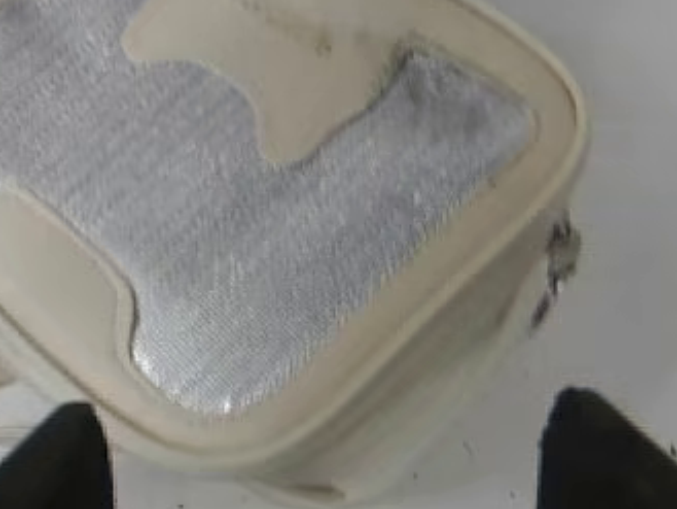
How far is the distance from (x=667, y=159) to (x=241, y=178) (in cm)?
20.4

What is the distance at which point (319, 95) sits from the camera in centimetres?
25.0

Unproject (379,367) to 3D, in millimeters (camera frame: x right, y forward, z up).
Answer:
(9, 225, -25)

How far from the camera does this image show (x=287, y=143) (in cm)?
24.7

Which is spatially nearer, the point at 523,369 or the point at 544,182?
the point at 544,182

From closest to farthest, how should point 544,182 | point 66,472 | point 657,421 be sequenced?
point 66,472 → point 544,182 → point 657,421

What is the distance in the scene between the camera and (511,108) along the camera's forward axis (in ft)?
0.79

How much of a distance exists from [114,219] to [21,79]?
0.05 meters

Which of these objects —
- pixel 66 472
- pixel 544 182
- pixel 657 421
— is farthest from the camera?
pixel 657 421

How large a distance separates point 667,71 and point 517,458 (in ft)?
0.54

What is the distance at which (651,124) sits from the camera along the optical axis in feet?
1.28

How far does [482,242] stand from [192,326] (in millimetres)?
70

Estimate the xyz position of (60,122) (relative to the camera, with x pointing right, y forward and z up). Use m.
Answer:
(-0.072, 0.261, 0.034)

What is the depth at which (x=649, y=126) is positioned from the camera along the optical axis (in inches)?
15.37

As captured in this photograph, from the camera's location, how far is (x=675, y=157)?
38.4 cm

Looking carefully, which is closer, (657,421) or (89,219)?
(89,219)

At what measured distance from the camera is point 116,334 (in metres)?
0.24

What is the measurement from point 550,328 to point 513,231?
0.14 meters

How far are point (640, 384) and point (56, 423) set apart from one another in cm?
28.1

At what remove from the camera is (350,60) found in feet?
0.82

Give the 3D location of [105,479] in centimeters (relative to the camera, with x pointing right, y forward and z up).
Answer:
(-2.7, 11.7, -2.6)

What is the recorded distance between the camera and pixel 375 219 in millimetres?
235

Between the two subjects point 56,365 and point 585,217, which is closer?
point 56,365
